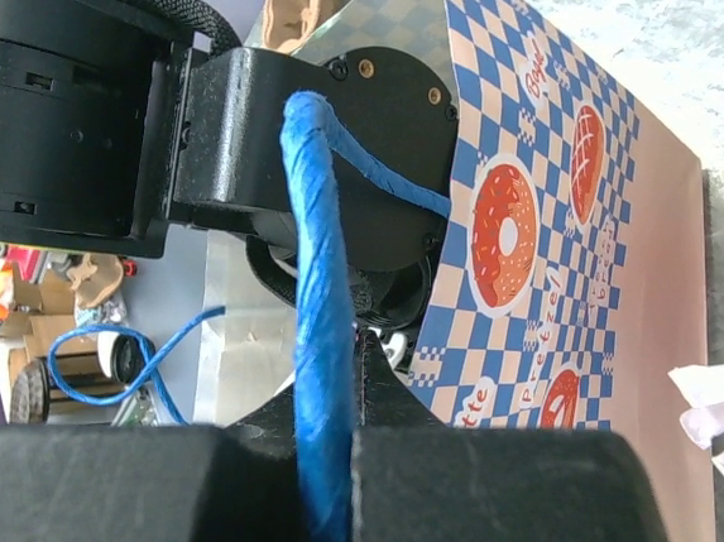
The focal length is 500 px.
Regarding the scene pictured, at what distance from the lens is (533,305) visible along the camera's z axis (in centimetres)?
17.7

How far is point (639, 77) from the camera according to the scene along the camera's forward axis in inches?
14.95

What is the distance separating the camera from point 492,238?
0.156m

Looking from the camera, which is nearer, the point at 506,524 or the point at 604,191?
the point at 506,524

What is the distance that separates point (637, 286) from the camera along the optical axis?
0.257 metres

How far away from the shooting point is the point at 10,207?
0.464 ft

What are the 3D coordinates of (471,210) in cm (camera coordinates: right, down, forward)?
(3.3, -1.8, 14.7)

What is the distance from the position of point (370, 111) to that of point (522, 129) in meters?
0.068

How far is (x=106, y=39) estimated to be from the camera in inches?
5.75

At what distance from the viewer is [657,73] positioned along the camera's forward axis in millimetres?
371

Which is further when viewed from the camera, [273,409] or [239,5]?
[239,5]

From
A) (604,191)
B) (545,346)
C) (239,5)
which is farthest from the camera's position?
(239,5)

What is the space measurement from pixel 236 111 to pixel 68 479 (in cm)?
8.8

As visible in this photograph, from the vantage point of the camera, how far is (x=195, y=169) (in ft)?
0.411

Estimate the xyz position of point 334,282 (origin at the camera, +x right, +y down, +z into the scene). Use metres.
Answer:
(-0.004, 0.002, 0.074)

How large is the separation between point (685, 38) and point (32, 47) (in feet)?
1.355

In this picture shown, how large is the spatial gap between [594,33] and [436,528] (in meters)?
0.472

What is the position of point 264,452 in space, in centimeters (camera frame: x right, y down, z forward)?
(-0.8, 1.6, 4.3)

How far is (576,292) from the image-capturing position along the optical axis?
0.668 feet

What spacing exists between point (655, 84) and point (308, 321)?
40.7 centimetres

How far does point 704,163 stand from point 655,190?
0.117m

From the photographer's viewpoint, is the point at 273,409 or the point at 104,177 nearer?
the point at 273,409

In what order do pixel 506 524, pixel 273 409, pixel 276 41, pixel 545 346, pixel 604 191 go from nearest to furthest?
pixel 506 524
pixel 273 409
pixel 545 346
pixel 604 191
pixel 276 41
